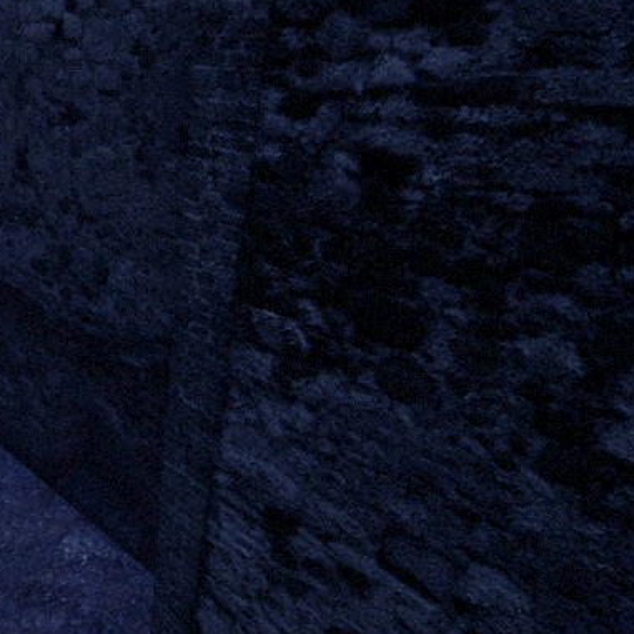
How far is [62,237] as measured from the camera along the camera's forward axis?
472 cm

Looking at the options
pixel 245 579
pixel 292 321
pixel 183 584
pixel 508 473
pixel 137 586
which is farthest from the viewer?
pixel 137 586

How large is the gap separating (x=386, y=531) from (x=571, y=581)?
2.47ft

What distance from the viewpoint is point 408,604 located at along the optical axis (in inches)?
104

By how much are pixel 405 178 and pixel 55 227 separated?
3.82 meters

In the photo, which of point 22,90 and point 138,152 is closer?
point 138,152

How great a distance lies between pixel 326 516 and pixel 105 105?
342 centimetres

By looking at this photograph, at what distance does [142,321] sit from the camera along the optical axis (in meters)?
4.42

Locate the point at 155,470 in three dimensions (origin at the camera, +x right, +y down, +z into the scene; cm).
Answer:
(-153, 143, 486)

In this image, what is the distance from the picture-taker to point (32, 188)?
4773 millimetres

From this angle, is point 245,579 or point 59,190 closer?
point 245,579

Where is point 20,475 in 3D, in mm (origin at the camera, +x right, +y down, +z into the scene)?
(-3676, 1956, 6170)

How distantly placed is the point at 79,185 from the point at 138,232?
0.83 metres

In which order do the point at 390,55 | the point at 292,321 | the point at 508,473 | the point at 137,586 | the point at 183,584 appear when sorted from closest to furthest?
the point at 390,55
the point at 508,473
the point at 292,321
the point at 183,584
the point at 137,586

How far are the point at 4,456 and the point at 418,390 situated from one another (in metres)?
6.19

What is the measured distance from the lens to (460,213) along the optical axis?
82.7 inches

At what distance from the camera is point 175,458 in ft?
11.1

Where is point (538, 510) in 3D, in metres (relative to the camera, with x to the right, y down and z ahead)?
(0.82, 0.74, 2.21)

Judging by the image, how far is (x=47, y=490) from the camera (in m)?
6.05

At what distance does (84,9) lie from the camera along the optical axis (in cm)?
385

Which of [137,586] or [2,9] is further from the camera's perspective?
[137,586]

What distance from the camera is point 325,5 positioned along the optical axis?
2186 millimetres

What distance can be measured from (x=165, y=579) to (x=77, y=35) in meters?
4.22
